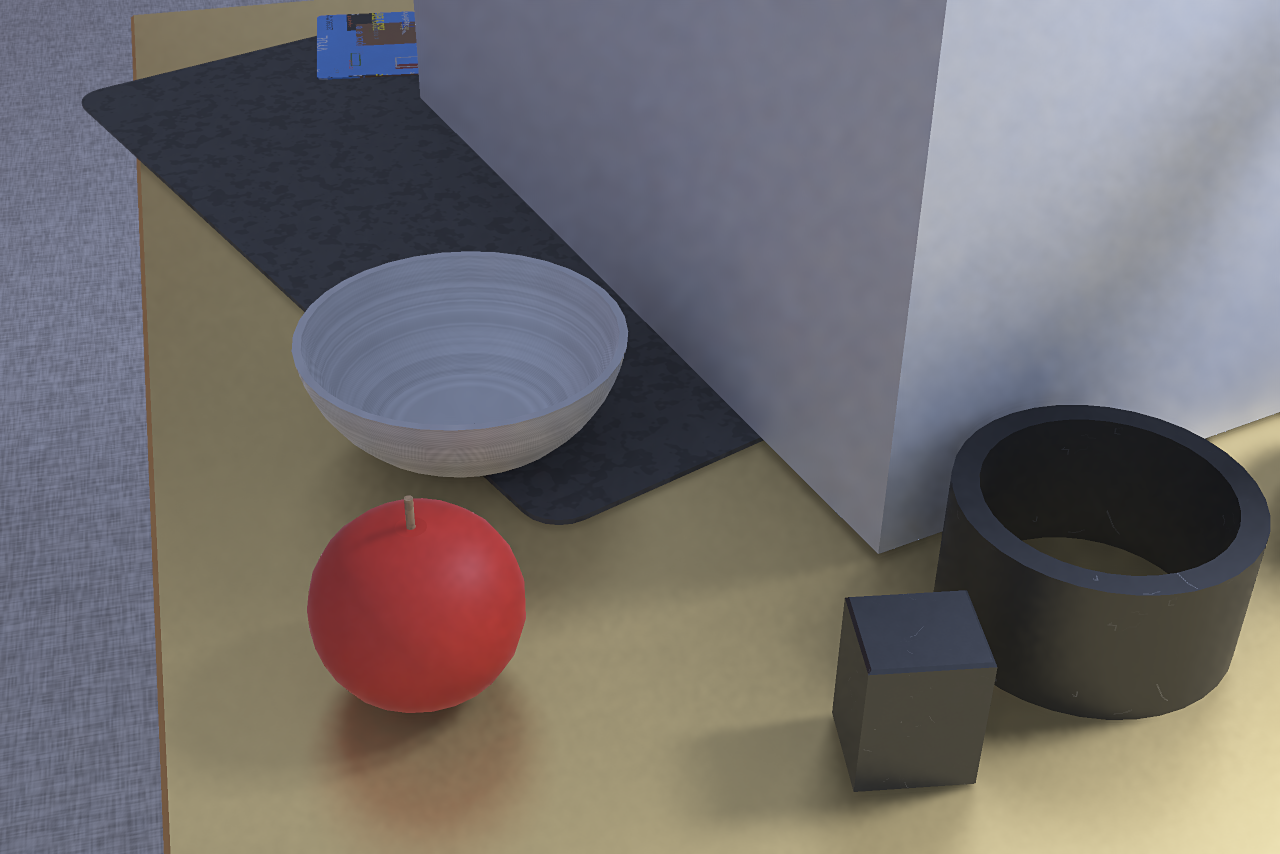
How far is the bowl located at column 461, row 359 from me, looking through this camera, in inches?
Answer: 24.2
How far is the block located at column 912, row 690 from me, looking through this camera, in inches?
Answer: 17.1
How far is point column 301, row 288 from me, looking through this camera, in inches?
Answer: 26.4
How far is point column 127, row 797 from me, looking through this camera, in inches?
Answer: 58.2
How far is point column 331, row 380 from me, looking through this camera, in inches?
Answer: 22.8
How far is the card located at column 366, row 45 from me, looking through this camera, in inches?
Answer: 34.5
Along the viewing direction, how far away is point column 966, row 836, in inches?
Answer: 17.5
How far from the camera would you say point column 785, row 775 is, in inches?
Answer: 18.2
